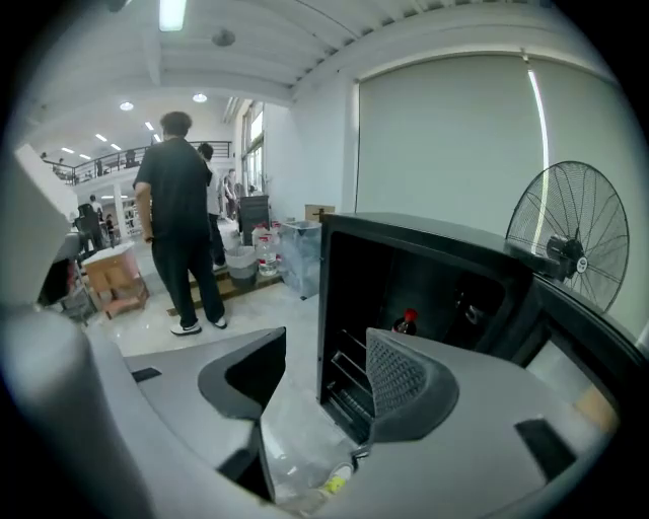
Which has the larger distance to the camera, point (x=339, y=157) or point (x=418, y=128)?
point (x=339, y=157)
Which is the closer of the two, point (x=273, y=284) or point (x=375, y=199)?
point (x=375, y=199)
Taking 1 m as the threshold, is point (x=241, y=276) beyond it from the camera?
Yes
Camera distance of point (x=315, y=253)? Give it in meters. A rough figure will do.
1.7
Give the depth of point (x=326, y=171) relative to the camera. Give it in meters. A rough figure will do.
1.8
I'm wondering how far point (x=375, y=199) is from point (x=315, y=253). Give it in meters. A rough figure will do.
0.9
